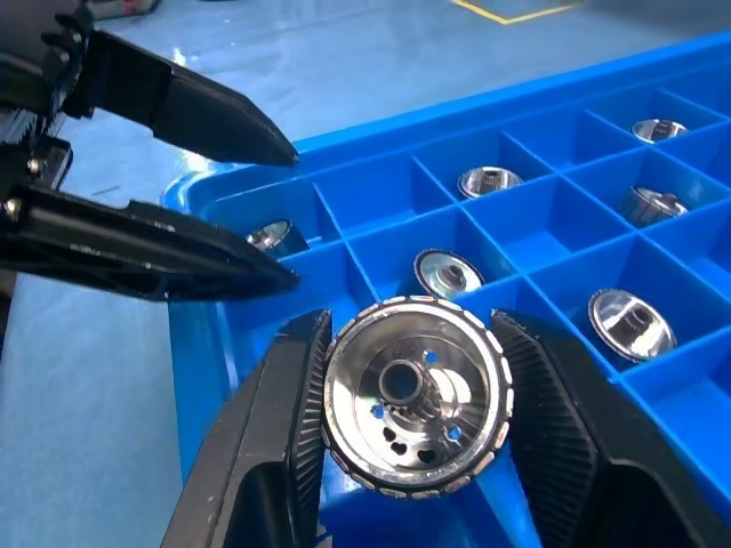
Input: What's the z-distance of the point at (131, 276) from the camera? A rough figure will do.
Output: Depth: 11 cm.
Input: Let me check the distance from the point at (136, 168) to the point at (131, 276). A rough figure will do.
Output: Roughly 28 cm in a straight line.
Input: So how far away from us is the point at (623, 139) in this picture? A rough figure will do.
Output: The depth is 24 cm.
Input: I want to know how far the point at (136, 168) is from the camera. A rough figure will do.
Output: Approximately 35 cm.
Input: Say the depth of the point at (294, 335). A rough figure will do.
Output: Somewhere near 9 cm.
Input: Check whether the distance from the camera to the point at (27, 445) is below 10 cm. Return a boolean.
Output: False
